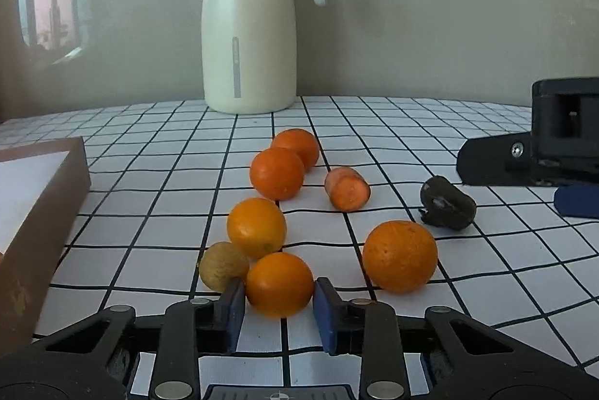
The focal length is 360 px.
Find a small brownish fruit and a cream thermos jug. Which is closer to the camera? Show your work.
Small brownish fruit: pixel (223, 265), depth ~ 17.0 cm
Cream thermos jug: pixel (250, 20), depth ~ 41.9 cm
Compare the depths: 17.0 < 41.9
Closer to the camera: small brownish fruit
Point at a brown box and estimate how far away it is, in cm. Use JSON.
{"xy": [34, 223], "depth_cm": 16.8}
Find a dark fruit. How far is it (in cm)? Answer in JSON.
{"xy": [447, 202], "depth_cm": 21.6}
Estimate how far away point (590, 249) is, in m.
0.197
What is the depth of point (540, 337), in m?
0.140
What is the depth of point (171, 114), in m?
0.495
